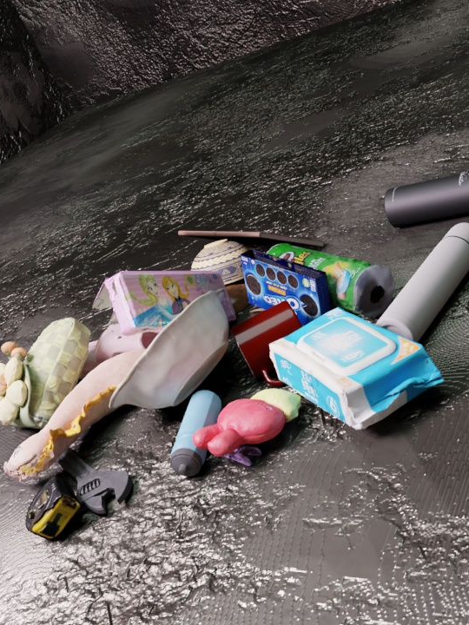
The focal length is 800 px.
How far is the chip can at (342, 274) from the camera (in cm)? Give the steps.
Opposite edges: (267, 252), (395, 284)
Real size across the line of sight ≈ 18.4 cm
Size in the image = √((395 − 267)² + (284 − 252)²) = 132 px
Distance = focal length × real size / size in the image = 800 × 18.4 / 132 = 111.5 cm
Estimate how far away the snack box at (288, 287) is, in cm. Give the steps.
Opposite edges: (243, 276), (335, 306)
Real size across the line of sight ≈ 13.2 cm
Size in the image = √((335 − 243)² + (306 − 276)²) = 97 px
Distance = focal length × real size / size in the image = 800 × 13.2 / 97 = 108.9 cm
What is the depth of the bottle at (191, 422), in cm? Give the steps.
Opposite edges: (210, 390), (181, 475)
Real size across the line of sight ≈ 10.7 cm
Size in the image = √((210 − 181)² + (475 − 390)²) = 90 px
Distance = focal length × real size / size in the image = 800 × 10.7 / 90 = 95.1 cm
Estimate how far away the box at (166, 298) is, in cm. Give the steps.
Opposite edges: (97, 294), (224, 293)
Real size across the line of sight ≈ 18.0 cm
Size in the image = √((224 − 97)² + (294 − 293)²) = 127 px
Distance = focal length × real size / size in the image = 800 × 18.0 / 127 = 113.4 cm
